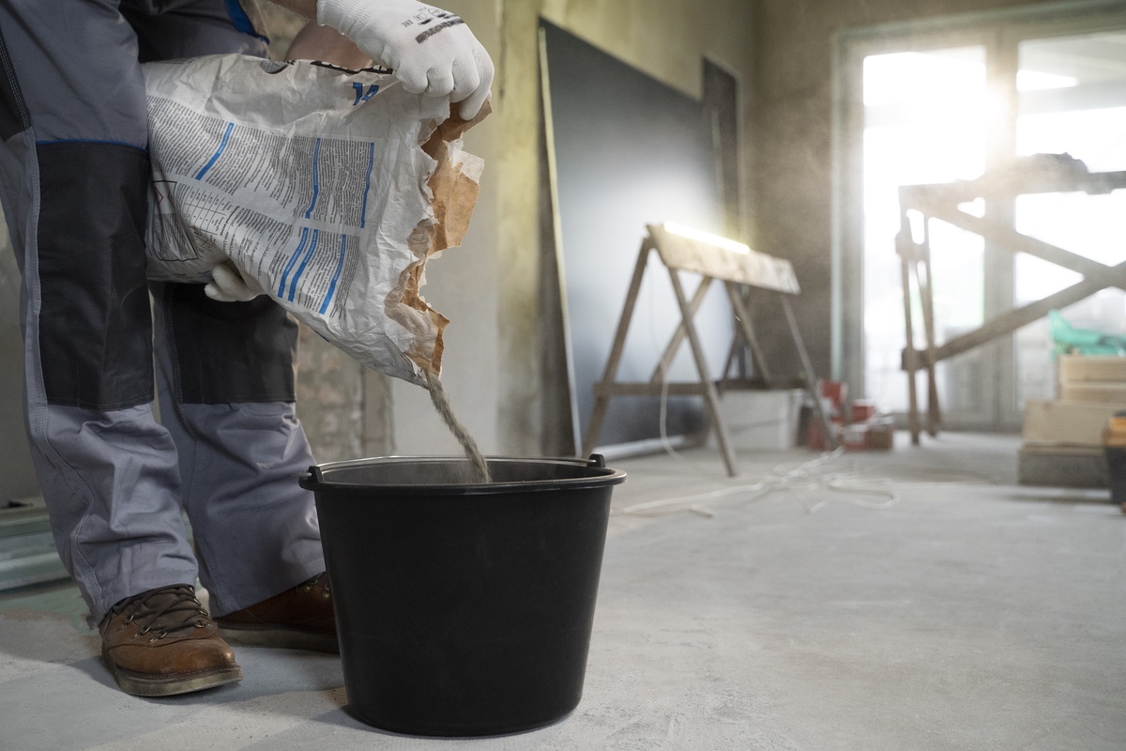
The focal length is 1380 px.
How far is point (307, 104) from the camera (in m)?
1.634
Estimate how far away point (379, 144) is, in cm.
157.9
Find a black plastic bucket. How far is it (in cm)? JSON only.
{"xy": [463, 587], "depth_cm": 151.5}
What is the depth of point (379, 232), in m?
1.563
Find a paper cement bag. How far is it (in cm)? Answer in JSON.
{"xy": [311, 193], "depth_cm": 161.1}
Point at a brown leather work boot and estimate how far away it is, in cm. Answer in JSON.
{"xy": [164, 644], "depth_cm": 164.6}
